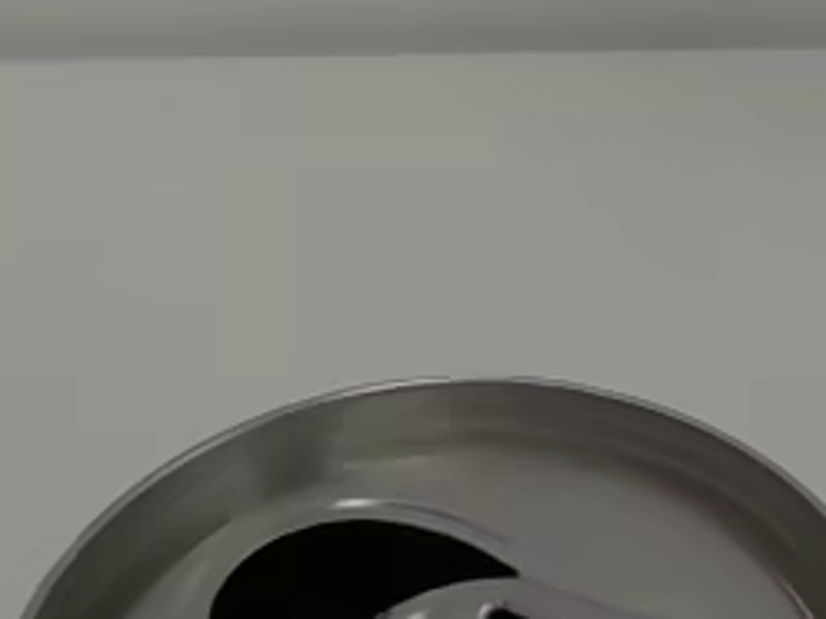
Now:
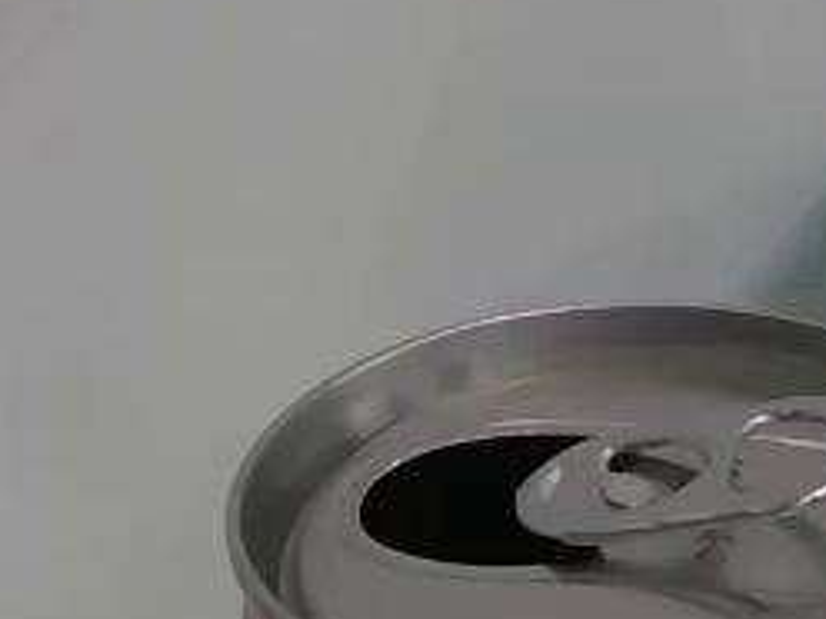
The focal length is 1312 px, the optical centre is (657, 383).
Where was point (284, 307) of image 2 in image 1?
out of view
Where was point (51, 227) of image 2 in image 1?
out of view
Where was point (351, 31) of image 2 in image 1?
out of view
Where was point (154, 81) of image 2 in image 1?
out of view
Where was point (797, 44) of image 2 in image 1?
out of view
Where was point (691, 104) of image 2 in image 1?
out of view
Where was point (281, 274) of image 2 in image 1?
out of view
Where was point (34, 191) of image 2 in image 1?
out of view
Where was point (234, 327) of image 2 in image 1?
out of view
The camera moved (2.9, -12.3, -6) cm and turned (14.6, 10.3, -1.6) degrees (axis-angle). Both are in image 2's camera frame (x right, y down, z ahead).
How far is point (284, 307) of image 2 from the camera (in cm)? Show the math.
Same point in image 1: out of view, so can't triangulate
Depth: about 42.1 cm
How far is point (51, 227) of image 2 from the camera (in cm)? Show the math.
Same point in image 1: out of view, so can't triangulate
Depth: about 39.2 cm
